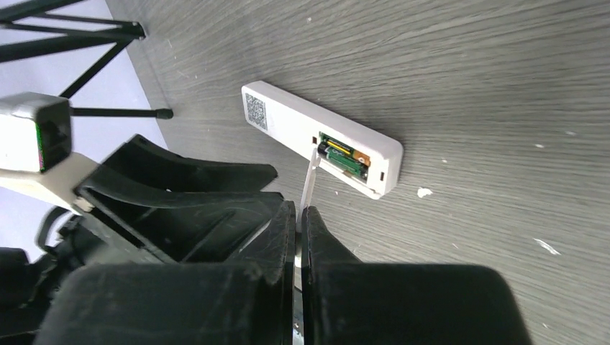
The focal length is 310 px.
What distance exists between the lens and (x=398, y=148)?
180 millimetres

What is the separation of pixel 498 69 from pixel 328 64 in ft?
0.339

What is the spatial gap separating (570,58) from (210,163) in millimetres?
232

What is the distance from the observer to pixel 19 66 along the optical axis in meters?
0.533

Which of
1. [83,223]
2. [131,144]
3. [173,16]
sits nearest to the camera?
[83,223]

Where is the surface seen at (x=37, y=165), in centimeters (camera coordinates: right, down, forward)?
(-16.3, -0.5, 18.6)

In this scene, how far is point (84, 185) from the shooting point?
0.572 ft

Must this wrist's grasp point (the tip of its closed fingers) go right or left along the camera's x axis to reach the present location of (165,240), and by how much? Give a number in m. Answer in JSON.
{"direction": "left", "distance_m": 0.089}

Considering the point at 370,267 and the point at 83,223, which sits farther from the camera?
the point at 83,223

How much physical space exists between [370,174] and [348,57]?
7.3cm

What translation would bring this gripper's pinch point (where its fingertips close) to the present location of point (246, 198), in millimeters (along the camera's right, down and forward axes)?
(-38, 0, 62)

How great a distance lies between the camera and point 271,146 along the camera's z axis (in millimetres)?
309

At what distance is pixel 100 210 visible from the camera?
0.623 feet

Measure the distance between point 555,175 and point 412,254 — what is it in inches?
4.29

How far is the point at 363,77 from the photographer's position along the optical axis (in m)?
0.188

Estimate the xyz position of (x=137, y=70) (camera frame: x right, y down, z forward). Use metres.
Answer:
(-0.316, -0.192, 0.577)

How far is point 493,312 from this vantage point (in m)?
0.031

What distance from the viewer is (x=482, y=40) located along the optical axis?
13.1cm

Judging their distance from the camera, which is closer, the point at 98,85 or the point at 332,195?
the point at 332,195

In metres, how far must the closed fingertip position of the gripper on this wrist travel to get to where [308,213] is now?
0.026

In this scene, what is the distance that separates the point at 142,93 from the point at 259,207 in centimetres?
52.6

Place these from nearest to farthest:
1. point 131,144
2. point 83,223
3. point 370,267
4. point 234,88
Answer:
point 370,267, point 83,223, point 131,144, point 234,88

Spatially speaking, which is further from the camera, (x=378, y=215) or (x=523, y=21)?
(x=378, y=215)

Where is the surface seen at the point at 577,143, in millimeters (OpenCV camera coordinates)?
(107, -12, 121)

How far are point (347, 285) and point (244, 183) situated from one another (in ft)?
0.783

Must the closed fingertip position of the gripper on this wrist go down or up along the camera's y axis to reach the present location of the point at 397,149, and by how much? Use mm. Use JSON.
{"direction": "up", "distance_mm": 31}

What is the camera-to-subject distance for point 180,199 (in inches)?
7.64
